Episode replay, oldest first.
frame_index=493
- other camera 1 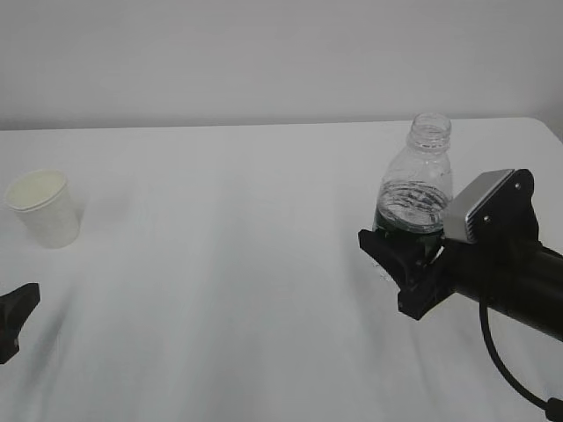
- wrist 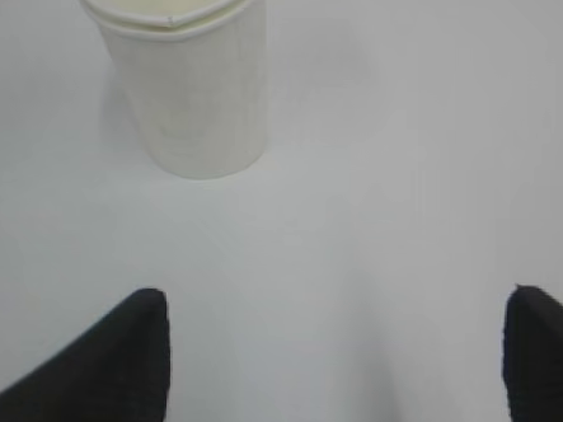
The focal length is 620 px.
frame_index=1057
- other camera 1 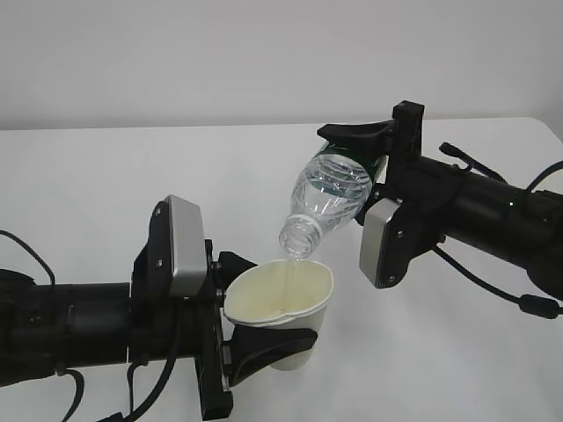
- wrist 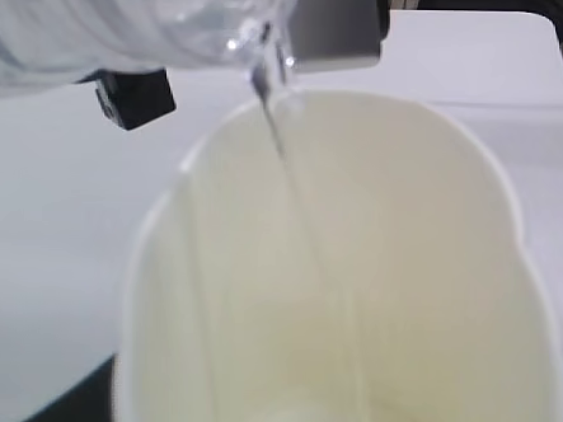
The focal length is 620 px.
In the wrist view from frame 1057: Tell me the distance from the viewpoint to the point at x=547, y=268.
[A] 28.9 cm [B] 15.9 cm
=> A
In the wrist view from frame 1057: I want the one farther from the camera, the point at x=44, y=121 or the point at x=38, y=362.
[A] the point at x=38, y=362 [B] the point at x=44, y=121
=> B
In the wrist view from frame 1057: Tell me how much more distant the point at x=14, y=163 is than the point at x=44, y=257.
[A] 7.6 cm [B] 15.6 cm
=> A
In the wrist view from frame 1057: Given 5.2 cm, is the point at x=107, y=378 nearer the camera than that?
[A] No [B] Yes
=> A
